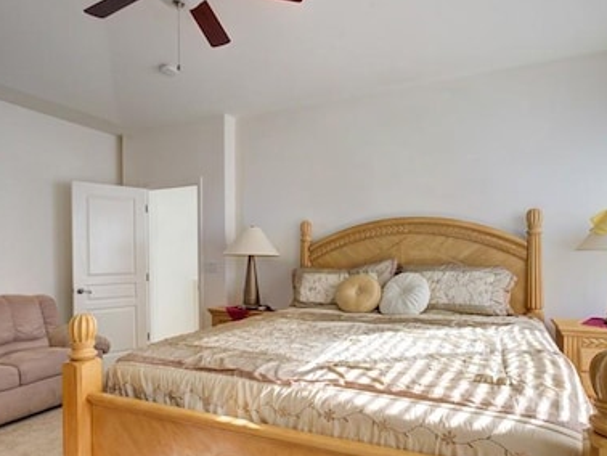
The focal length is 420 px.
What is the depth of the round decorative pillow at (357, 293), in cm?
311.5
